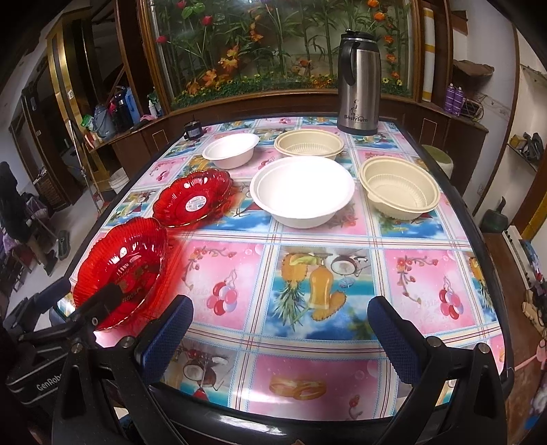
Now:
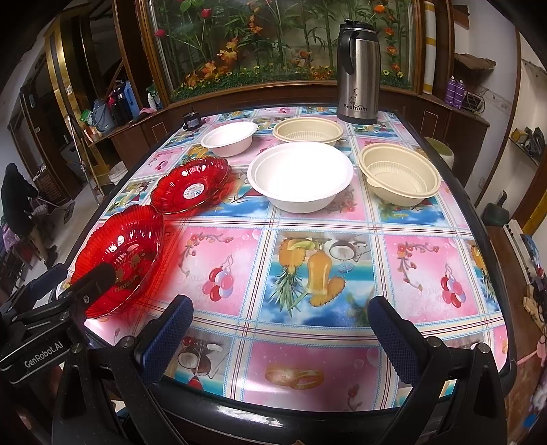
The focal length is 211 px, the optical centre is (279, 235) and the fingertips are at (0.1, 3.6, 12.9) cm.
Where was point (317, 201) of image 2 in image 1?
[318, 217]
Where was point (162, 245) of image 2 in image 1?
[165, 259]
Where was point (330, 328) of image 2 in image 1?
[332, 341]
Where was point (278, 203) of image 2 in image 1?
[280, 218]
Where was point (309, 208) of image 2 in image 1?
[310, 223]
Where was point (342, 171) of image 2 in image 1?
[344, 187]
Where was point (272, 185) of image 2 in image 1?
[274, 200]
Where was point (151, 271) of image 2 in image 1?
[156, 285]
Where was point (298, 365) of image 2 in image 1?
[301, 377]
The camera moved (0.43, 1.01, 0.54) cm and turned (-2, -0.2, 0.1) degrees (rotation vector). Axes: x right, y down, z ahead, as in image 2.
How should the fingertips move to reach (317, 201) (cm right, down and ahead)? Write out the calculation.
Same point in image 1: (318, 217)
Lens distortion: small
With the camera's turn undone = (318, 217) rotated by (2, 0.2, -0.1) degrees = (319, 209)
Parallax in y = 209 - 201 = 8 px, too small to triangulate
Depth ≈ 25.8 cm
Right of the camera ≈ 4.7 cm
Down from the camera ≈ -4.3 cm
Offset = (right, down, depth) - fingertips = (4.7, -4.3, 25.8) - (0.1, 3.6, 12.9) = (4.6, -7.9, 12.9) cm
Between the fingers? no
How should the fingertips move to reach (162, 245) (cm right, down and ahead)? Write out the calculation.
Same point in image 1: (165, 259)
Lens distortion: too large to triangulate
Depth ≈ 26.0 cm
Right of the camera ≈ -16.2 cm
Down from the camera ≈ 1.4 cm
Offset = (right, down, depth) - fingertips = (-16.2, 1.4, 26.0) - (0.1, 3.6, 12.9) = (-16.3, -2.2, 13.1) cm
Between the fingers? no
